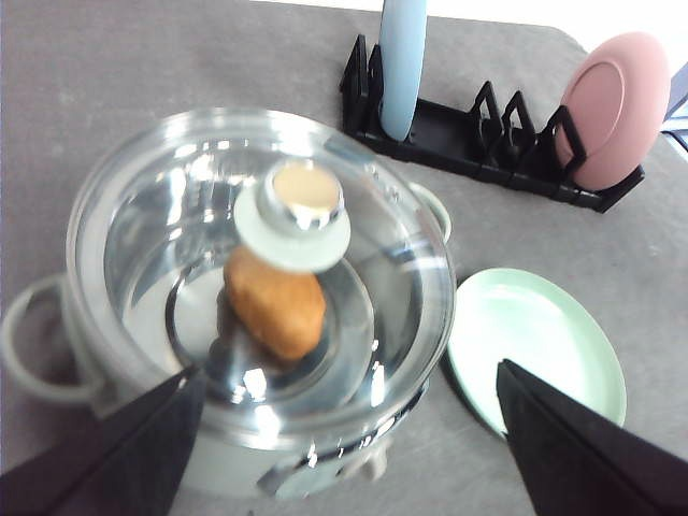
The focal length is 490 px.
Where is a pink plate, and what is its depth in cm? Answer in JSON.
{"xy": [615, 106], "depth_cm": 59.5}
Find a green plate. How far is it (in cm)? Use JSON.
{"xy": [538, 344], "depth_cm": 53.2}
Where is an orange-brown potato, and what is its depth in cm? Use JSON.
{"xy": [275, 303], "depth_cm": 33.4}
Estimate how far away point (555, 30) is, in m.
1.05
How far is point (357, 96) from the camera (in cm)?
57.5
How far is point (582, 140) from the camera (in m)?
0.66
